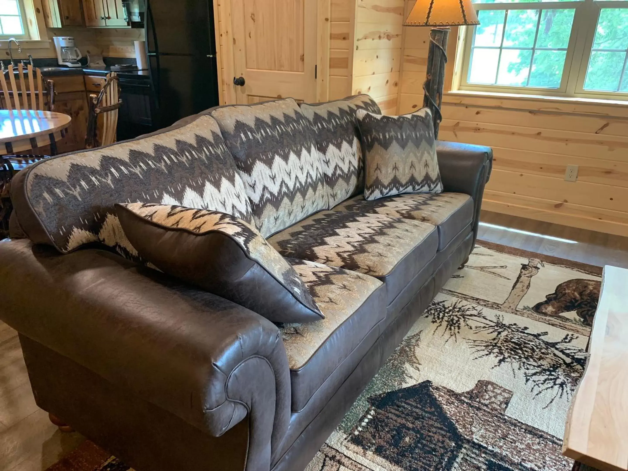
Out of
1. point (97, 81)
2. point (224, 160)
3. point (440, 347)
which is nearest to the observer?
point (224, 160)

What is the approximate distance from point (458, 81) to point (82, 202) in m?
3.21

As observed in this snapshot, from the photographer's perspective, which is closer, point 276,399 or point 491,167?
point 276,399

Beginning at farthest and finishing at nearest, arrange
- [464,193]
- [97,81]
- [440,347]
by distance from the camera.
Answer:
[97,81], [464,193], [440,347]

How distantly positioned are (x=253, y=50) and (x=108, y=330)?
2.85 meters

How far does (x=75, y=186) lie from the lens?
1225mm

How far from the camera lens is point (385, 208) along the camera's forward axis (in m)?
2.28

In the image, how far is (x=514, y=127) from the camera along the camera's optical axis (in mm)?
3434

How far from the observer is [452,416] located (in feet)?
5.41

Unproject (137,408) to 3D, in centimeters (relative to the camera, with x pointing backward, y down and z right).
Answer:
(-118, 44, -45)

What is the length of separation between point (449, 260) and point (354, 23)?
1.66 m

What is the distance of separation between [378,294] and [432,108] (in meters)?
1.84

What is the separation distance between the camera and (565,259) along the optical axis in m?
2.88

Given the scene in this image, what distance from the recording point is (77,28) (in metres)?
5.05

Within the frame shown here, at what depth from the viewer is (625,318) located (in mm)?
1420

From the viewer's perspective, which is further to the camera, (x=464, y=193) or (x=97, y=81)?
(x=97, y=81)

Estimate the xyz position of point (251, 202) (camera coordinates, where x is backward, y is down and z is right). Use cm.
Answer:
(-182, -13, -25)

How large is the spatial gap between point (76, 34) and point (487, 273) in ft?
16.4

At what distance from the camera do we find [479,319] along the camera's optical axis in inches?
88.1

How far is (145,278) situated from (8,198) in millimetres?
1926

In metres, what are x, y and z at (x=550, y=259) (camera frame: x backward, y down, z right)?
(-2.88, 0.15, 1.48)

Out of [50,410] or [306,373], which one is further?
[50,410]

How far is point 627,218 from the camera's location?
3201mm
